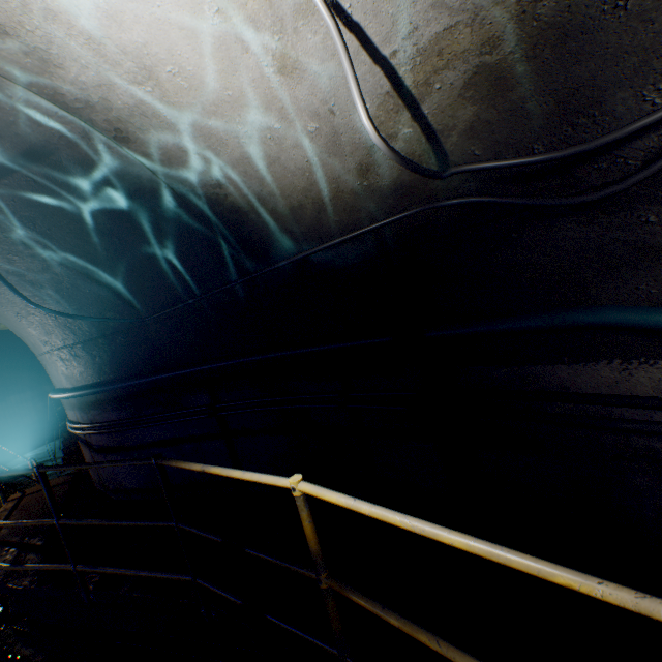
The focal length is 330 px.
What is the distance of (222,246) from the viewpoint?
3.08m

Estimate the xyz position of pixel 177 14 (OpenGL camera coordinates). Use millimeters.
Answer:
(-766, 1576, -1650)

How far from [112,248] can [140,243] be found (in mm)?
337

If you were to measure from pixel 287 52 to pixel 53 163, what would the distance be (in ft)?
6.88

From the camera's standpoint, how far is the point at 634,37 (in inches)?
49.0

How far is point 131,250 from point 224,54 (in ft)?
7.04

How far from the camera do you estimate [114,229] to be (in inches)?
122

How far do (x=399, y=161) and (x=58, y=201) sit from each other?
2.98 meters

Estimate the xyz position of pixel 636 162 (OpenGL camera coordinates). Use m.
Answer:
(1.33, 0.73, -1.44)

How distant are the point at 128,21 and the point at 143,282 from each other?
2328mm

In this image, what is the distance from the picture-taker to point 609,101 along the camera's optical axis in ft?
4.54

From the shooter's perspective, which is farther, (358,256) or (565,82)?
(358,256)

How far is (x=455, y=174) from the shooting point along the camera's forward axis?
6.04ft

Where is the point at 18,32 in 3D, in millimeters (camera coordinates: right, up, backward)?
(-1637, 1561, -1731)

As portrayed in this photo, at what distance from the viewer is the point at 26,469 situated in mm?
2918

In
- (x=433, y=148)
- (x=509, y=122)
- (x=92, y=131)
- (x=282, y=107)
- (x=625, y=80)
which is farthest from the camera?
(x=92, y=131)

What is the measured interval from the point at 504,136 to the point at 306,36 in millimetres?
1099

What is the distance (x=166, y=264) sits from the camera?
3318 mm

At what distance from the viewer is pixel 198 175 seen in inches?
101

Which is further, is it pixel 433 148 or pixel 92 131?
pixel 92 131

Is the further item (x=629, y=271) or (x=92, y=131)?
(x=92, y=131)

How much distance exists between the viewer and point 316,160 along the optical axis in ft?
7.20

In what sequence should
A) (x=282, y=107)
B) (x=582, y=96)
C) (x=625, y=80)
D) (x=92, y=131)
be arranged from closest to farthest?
(x=625, y=80)
(x=582, y=96)
(x=282, y=107)
(x=92, y=131)
